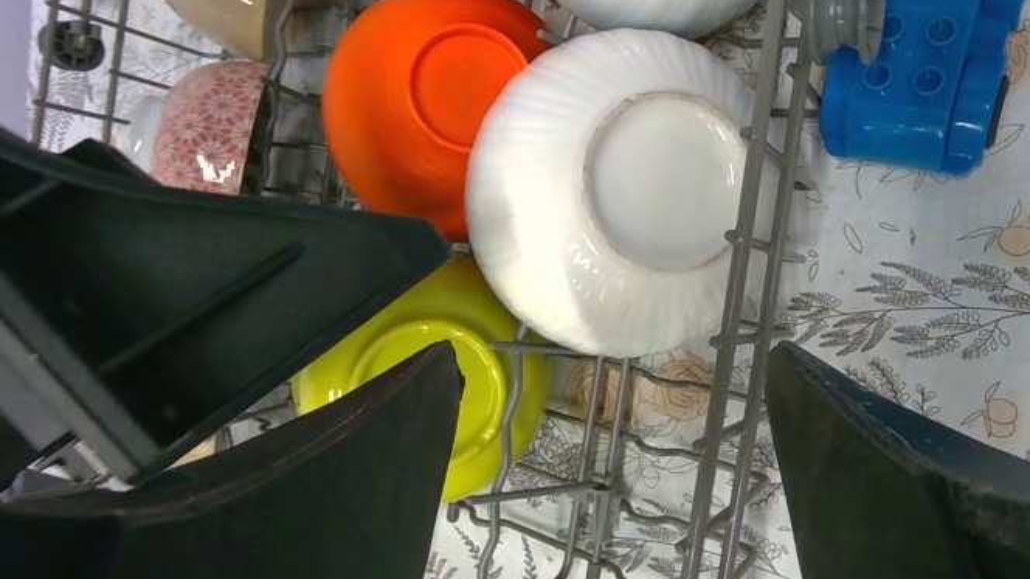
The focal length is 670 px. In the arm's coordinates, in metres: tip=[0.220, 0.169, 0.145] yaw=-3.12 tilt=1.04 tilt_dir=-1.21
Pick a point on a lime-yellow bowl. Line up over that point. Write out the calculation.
Lime-yellow bowl: at (450, 309)
Going straight down, the gripper lands at: (786, 341)
Gap right in the picture ≈ -0.107 m
Gap up in the picture ≈ 0.013 m
Picture right, in the arm's axes = (cos(yaw), sin(yaw)) = (cos(-3.12), sin(-3.12)) = (-1.000, -0.022)
Picture up, in the arm's axes = (-sin(yaw), cos(yaw)) = (0.022, -1.000)
Move = gap right * picture right + gap up * picture up = -0.107 * (-1.000, -0.022) + 0.013 * (0.022, -1.000) = (0.107, -0.011) m
New position = tip + move = (0.220, 0.169) + (0.107, -0.011) = (0.327, 0.158) m
Length of the move = sqrt(0.107^2 + (-0.011)^2) = 0.108 m
Lined up to begin with (within 0.02 m)? 0.108 >= 0.02, so no
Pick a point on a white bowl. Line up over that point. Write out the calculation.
White bowl: at (605, 173)
Going straight down, the gripper lands at: (786, 341)
Gap right in the picture ≈ -0.021 m
Gap up in the picture ≈ 0.050 m
Picture right, in the arm's axes = (cos(yaw), sin(yaw)) = (cos(-3.12), sin(-3.12)) = (-1.000, -0.022)
Picture up, in the arm's axes = (-sin(yaw), cos(yaw)) = (0.022, -1.000)
Move = gap right * picture right + gap up * picture up = -0.021 * (-1.000, -0.022) + 0.050 * (0.022, -1.000) = (0.022, -0.050) m
New position = tip + move = (0.220, 0.169) + (0.022, -0.050) = (0.242, 0.119) m
Length of the move = sqrt(0.022^2 + (-0.050)^2) = 0.055 m
Lined up to begin with (within 0.02 m)? 0.055 >= 0.02, so no
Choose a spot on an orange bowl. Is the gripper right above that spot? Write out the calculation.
Orange bowl: at (432, 53)
Going straight down, the gripper lands at: (786, 341)
Gap right in the picture ≈ -0.100 m
Gap up in the picture ≈ 0.106 m
Picture right, in the arm's axes = (cos(yaw), sin(yaw)) = (cos(-3.12), sin(-3.12)) = (-1.000, -0.022)
Picture up, in the arm's axes = (-sin(yaw), cos(yaw)) = (0.022, -1.000)
Move = gap right * picture right + gap up * picture up = -0.100 * (-1.000, -0.022) + 0.106 * (0.022, -1.000) = (0.102, -0.104) m
New position = tip + move = (0.220, 0.169) + (0.102, -0.104) = (0.322, 0.065) m
Length of the move = sqrt(0.102^2 + (-0.104)^2) = 0.146 m
Lined up (within 0.02 m)? 0.146 >= 0.02, so no
